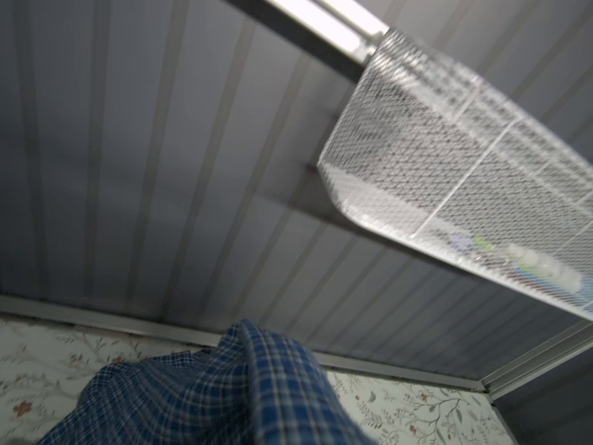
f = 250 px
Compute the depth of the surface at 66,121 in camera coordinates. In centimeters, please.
I'd estimate 24.1 cm.
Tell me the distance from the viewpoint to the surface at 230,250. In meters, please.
That's 0.359 m.
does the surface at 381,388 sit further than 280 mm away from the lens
Yep
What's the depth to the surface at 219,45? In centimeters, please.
It's 22.3 cm away.
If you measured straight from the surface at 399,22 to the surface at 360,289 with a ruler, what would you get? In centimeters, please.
My estimate is 35.1 cm.
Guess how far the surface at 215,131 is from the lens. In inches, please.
Roughly 10.4 in.
